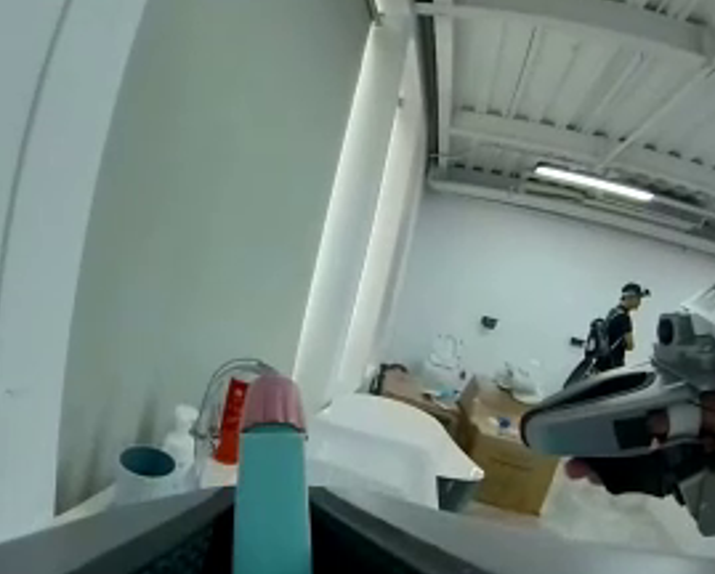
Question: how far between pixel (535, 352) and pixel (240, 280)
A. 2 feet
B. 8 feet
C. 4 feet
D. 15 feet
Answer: D

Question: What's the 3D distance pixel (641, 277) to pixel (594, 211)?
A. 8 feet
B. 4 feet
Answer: B

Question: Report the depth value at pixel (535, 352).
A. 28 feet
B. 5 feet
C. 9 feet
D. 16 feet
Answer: D

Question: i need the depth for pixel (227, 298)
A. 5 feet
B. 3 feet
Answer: B

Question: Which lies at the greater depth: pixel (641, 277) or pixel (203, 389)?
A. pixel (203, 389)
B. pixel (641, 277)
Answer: B

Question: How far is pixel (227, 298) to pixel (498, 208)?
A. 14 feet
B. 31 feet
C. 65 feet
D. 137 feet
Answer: A

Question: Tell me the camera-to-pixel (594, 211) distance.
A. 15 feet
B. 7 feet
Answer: A

